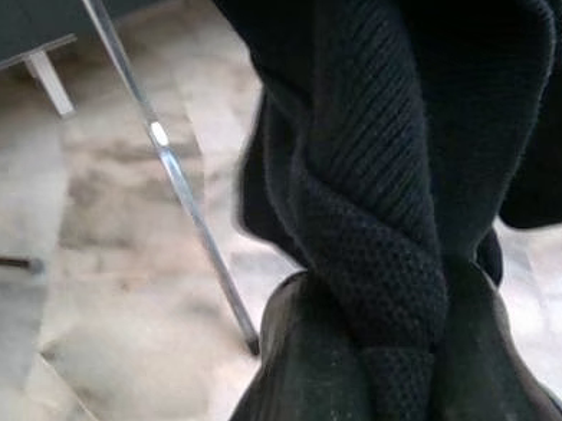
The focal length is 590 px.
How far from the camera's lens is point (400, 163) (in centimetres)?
6.5

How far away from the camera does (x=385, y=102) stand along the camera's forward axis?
2.56 inches

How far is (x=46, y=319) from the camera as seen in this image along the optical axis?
1088mm

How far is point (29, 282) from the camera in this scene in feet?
3.823

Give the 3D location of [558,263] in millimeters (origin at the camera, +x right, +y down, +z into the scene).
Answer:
(489, 93, 981)

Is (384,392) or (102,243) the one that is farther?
(102,243)

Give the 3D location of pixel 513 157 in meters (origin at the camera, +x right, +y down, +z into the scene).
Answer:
(0.036, -0.008, 0.087)

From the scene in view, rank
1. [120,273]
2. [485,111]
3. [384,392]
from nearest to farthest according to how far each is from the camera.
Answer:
1. [384,392]
2. [485,111]
3. [120,273]

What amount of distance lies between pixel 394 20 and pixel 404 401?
0.042 meters

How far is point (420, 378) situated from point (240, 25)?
0.049 metres

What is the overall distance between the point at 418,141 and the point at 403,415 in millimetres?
31

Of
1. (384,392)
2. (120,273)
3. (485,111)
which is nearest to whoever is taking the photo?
(384,392)

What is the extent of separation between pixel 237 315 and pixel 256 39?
0.880 metres

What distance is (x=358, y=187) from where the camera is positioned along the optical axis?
6.5 centimetres

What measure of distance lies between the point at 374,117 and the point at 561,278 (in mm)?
1019

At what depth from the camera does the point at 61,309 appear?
1.099 m

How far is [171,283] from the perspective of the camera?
109.9cm

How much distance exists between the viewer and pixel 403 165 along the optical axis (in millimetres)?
65

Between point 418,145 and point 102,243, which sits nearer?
point 418,145

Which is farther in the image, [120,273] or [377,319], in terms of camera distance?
[120,273]

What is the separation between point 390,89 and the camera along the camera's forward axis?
6.5 centimetres

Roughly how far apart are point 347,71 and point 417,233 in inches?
0.78

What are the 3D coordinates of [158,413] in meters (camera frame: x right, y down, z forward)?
(-0.191, 0.319, 0.911)
